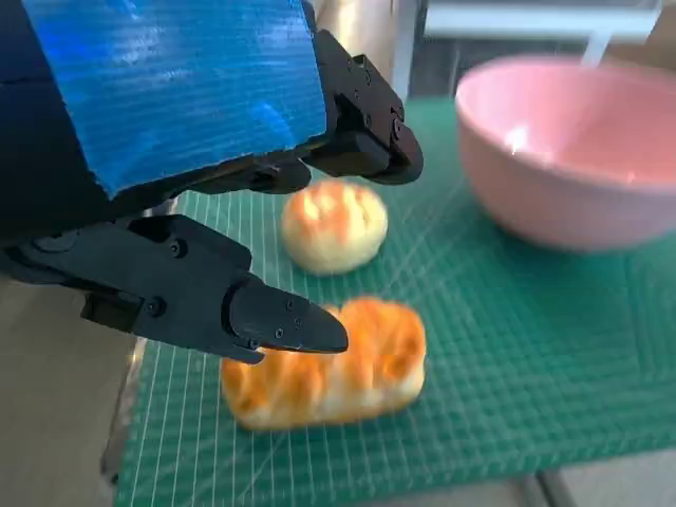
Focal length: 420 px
pixel x=423, y=181 depth (from camera): 39.9 cm
3D dist pixel x=454, y=431 to pixel x=461, y=237: 16.6 cm
camera depth of pixel x=461, y=237: 34.1 cm
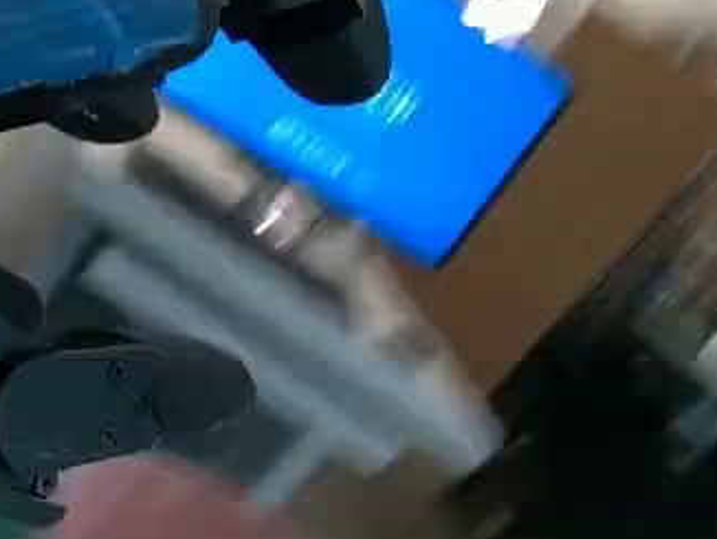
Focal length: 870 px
pixel x=166, y=520 depth (from camera): 41.6 cm
3D dist pixel x=473, y=60 to pixel x=678, y=71: 246.6 cm
camera depth of pixel x=678, y=71: 361.2 cm
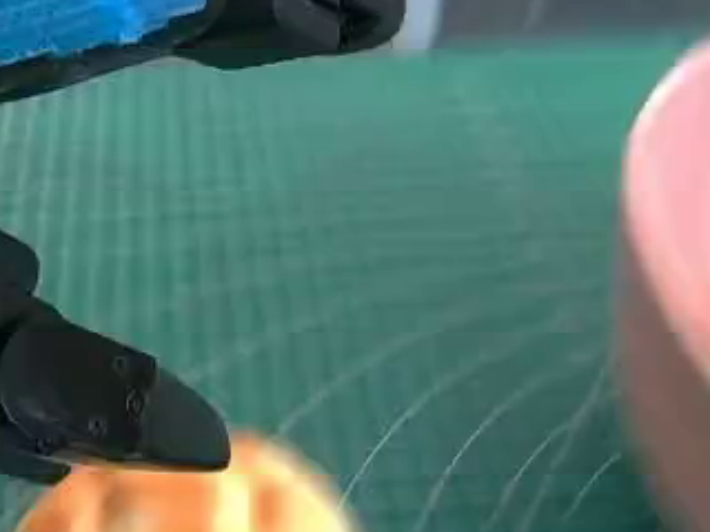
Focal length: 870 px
pixel x=69, y=167 depth (from camera): 32.2 cm
3D dist pixel x=529, y=289 to pixel x=553, y=47: 16.4 cm
camera depth of pixel x=462, y=382: 27.2 cm
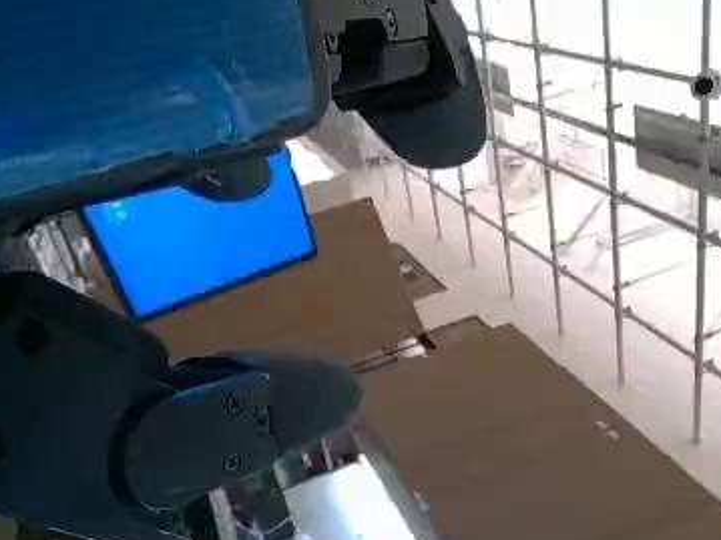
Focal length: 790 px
pixel x=478, y=215 depth (from camera): 506.7 cm
3D dist pixel x=655, y=536 to pixel x=619, y=392: 120.4 cm
camera depth of pixel x=468, y=420: 330.1 cm
